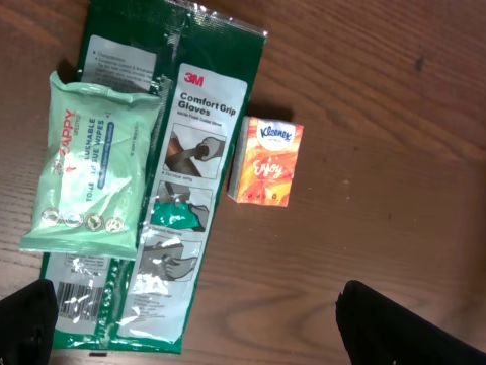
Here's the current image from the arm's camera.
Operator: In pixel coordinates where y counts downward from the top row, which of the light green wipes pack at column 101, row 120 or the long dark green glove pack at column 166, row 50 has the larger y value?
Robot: The light green wipes pack
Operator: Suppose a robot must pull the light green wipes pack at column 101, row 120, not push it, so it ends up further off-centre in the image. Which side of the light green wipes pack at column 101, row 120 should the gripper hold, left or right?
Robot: Left
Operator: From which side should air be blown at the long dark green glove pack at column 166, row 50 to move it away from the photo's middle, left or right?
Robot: Right
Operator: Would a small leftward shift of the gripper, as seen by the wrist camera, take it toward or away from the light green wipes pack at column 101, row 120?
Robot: Toward
